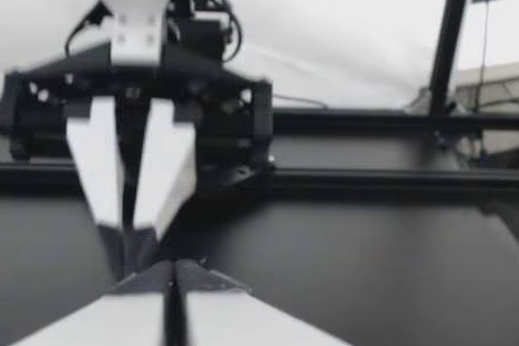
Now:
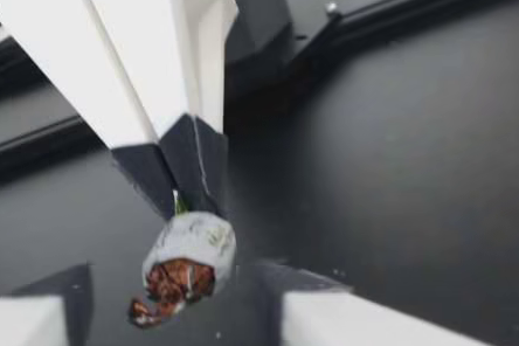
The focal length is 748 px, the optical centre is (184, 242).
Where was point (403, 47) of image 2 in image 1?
[313, 207]
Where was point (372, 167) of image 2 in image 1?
[264, 282]
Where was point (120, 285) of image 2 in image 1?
[43, 304]
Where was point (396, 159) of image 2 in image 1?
[283, 283]
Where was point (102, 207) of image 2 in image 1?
[43, 241]
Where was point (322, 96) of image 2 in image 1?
[242, 220]
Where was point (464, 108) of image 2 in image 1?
[342, 264]
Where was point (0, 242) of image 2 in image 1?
out of view
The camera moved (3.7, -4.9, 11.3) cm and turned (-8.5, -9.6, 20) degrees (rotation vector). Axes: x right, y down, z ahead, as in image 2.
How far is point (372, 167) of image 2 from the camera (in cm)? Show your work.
Same point in image 1: (264, 282)
Lens distortion: small
Without the rotation = (264, 282) rotated by (8.5, 9.6, -20) degrees = (382, 119)
Shift in y = 119 − 167 = -48 px
Pixels from centre = 119 − 242 = -123 px
Depth = (focal length × move down − pixels from centre × move ahead) / shift = (748 × (-4.9) − (-123) × 11.3) / (-48) = (-3665.2 − (-1389.9)) / (-48) = -2275.3 / (-48) = 47.4 cm
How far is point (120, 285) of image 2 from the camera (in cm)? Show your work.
Same point in image 1: (43, 304)
Lens distortion: small
Without the rotation = (43, 304) rotated by (8.5, 9.6, -20) degrees = (178, 217)
Shift in y = 217 − 285 = -68 px
Pixels from centre = 217 − 242 = -25 px
Depth = (focal length × move down − pixels from centre × move ahead) / shift = (748 × (-4.9) − (-25) × 11.3) / (-68) = (-3665.2 − (-282.5)) / (-68) = -3382.7 / (-68) = 49.7 cm
